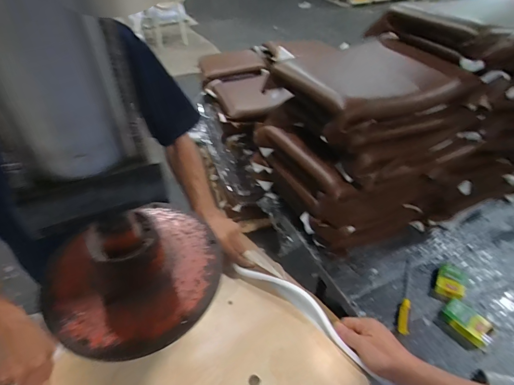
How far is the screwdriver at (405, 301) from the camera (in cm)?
105.2
